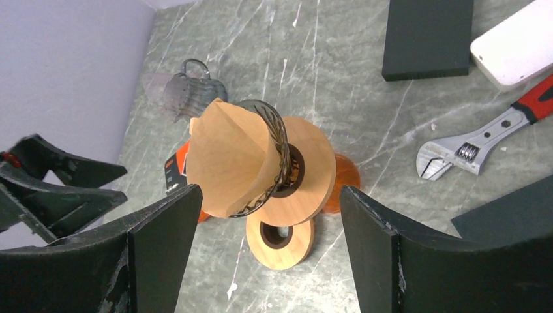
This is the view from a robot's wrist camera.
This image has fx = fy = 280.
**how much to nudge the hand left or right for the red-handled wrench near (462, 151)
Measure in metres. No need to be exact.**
0.22 m right.

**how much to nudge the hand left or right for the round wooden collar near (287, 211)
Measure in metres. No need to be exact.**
0.01 m right.

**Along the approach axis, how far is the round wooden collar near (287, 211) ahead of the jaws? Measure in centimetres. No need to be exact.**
~6 cm.

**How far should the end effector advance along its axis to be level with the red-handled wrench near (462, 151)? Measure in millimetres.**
~133 mm.

